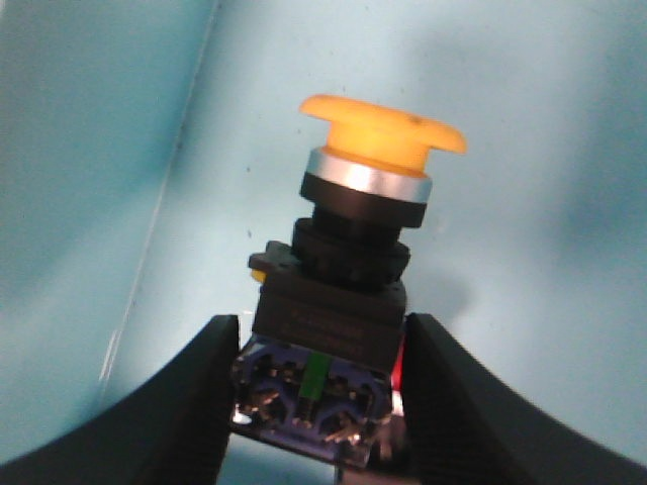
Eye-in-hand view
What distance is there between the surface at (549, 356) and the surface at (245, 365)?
153 mm
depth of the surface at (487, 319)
199 mm
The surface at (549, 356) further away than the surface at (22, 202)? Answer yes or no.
Yes
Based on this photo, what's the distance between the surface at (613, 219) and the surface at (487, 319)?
62 mm
